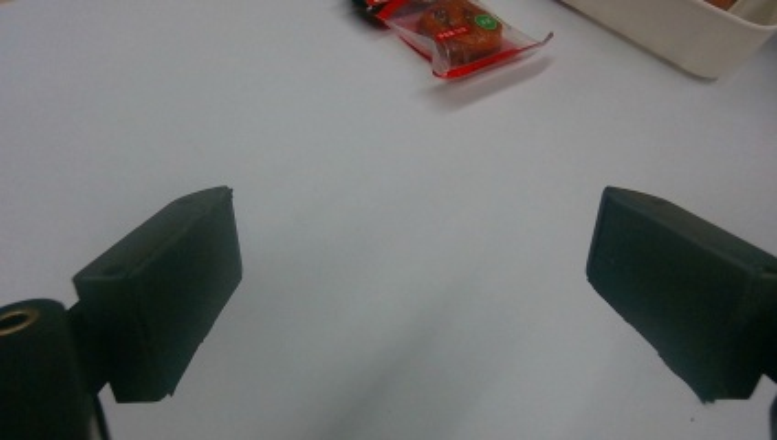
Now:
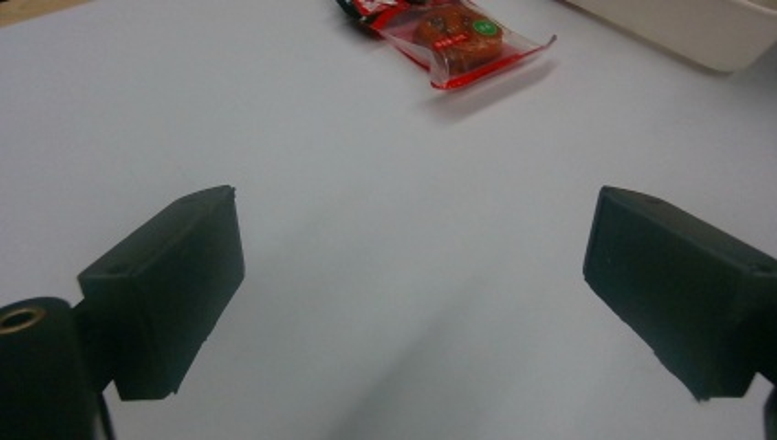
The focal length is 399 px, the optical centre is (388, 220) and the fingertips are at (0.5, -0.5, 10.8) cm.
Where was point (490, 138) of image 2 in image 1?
[487, 127]
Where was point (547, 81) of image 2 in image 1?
[543, 76]
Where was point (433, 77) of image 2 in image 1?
[435, 67]
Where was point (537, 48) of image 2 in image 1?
[534, 44]
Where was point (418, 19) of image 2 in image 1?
[422, 11]
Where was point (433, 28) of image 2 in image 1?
[436, 20]
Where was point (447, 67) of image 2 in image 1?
[448, 57]
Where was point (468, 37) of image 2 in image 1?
[469, 30]
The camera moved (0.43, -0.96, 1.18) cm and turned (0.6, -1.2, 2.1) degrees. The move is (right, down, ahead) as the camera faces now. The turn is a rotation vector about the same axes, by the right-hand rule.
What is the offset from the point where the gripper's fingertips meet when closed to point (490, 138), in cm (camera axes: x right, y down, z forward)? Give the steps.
Match in image 1: (487, 127)
Lens distortion: small
Without the rotation = (487, 127) rotated by (-0.6, 1.2, -2.1) degrees = (492, 127)
Disparity in y = 127 - 138 = -11 px
Pixels from centre = 127 - 220 = -93 px
Depth = (focal length * move down - pixels from centre * move ahead) / disparity = (399 * (-0.96) - (-93) * 1.18) / (-11) = (-383.04 - (-109.74)) / (-11) = -273.3 / (-11) = 24.8 cm
Right of the camera = (x - centre x) * depth / focal length = (490 - 388) * 24.8 / 399 = 6.3 cm
Down from the camera = (y - centre y) * depth / focal length = (138 - 220) * 24.8 / 399 = -5.1 cm
From the fingertips = (right, down, depth) - fingertips = (6.3, -5.1, 24.8) - (0.5, -0.5, 10.8) = (5.8, -4.6, 14.0) cm
Is that point where the fingertips would close? no
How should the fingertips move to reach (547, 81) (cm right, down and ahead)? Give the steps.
Match in image 1: (543, 76)
Lens distortion: small
Without the rotation = (543, 76) rotated by (-0.6, 1.2, -2.1) degrees = (547, 74)
Disparity in y = 74 - 81 = -7 px, too small to triangulate
Depth by eye: about 28.6 cm
Right of the camera = (x - centre x) * depth / focal length = (547 - 388) * 28.6 / 399 = 11.4 cm
Down from the camera = (y - centre y) * depth / focal length = (81 - 220) * 28.6 / 399 = -10.0 cm
From the fingertips = (right, down, depth) - fingertips = (11.4, -10.0, 28.6) - (0.5, -0.5, 10.8) = (10.9, -9.5, 17.8) cm
Is that point where the fingertips would close? no
